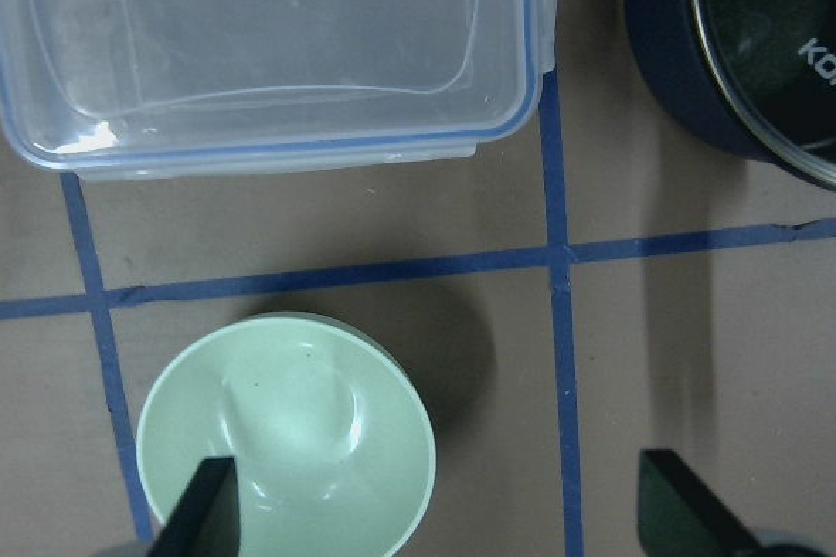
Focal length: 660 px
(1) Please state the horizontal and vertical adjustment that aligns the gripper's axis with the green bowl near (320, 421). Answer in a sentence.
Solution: To center the green bowl near (320, 421) on the tool axis, the gripper moves 4.6 centimetres to the left and 6.3 centimetres down.
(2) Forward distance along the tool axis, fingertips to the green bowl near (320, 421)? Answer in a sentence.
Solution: The gripper's remaining advance to be level with the green bowl is 18.0 centimetres.
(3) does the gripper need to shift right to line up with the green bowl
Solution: No
